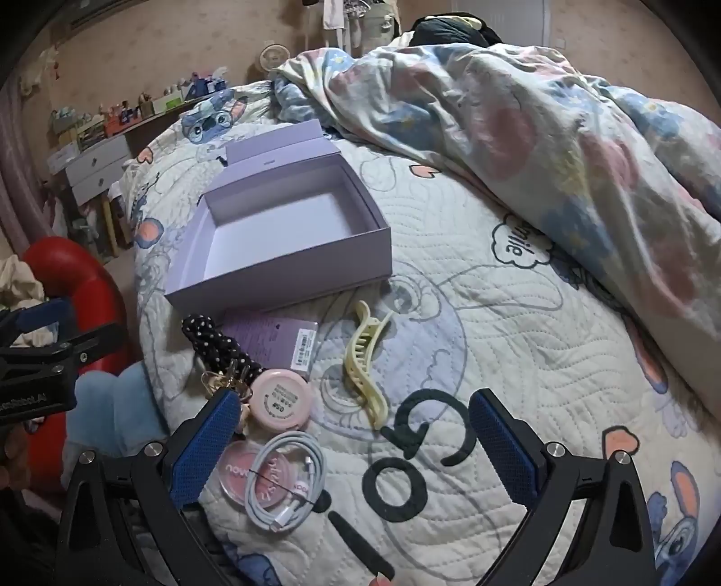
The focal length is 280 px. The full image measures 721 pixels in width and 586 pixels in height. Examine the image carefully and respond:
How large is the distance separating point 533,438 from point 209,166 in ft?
2.339

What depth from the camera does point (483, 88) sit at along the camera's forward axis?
310 mm

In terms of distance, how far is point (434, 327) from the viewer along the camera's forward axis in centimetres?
25.5

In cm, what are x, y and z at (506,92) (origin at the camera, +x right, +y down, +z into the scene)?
(22.8, -32.5, 27.5)

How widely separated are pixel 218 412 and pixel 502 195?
42.4 cm

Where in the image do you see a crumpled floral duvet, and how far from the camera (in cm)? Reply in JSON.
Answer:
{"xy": [541, 149], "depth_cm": 26.1}

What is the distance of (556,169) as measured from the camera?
253 mm

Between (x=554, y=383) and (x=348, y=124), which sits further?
(x=348, y=124)

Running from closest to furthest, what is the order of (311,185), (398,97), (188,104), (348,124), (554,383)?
(554,383) → (311,185) → (398,97) → (348,124) → (188,104)

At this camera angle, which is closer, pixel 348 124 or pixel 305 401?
pixel 305 401

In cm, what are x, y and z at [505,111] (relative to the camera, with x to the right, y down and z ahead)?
(22.2, -29.1, 28.8)

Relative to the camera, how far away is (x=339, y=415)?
0.674ft

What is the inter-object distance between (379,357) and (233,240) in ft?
0.849

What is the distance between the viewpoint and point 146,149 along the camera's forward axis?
0.509m

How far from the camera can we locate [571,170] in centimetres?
23.8

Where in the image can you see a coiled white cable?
[289, 481]

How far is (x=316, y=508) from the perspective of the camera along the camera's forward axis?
15.4 centimetres

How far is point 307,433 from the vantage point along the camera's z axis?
18.5cm

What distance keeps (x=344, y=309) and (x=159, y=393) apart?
21.0cm
